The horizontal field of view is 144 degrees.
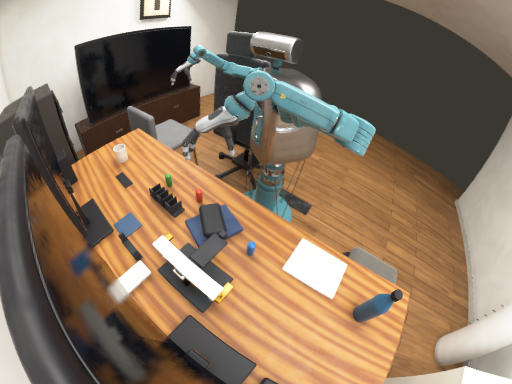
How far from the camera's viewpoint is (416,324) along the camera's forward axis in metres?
1.114

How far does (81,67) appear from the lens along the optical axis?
121.5 cm

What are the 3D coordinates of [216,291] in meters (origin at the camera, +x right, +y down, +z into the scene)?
(-0.106, 0.266, 0.493)

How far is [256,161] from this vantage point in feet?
6.896

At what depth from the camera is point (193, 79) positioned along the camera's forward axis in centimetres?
333.2

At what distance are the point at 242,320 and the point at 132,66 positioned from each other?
2.574 m

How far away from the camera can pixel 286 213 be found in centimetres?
150.9

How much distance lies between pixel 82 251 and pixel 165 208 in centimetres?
61.6

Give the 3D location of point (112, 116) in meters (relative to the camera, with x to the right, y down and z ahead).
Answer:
(-1.660, -0.873, 1.835)

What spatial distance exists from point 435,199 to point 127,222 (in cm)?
389.4

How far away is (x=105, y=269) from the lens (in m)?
0.283

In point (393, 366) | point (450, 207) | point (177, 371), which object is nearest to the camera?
point (177, 371)

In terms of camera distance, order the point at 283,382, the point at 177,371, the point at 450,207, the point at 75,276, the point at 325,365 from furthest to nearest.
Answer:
the point at 450,207 > the point at 325,365 > the point at 283,382 > the point at 177,371 > the point at 75,276

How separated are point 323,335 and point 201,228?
0.586 m

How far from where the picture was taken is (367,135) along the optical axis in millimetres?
440

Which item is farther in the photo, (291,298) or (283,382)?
(291,298)

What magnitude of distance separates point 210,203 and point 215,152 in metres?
1.643

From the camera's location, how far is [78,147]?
210.6cm

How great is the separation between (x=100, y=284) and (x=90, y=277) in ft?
0.087

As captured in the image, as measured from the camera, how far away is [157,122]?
244.0 cm

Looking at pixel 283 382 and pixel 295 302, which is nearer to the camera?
pixel 283 382

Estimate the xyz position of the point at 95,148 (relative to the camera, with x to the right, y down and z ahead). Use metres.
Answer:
(-1.860, -0.504, 1.810)

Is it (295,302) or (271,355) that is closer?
(271,355)
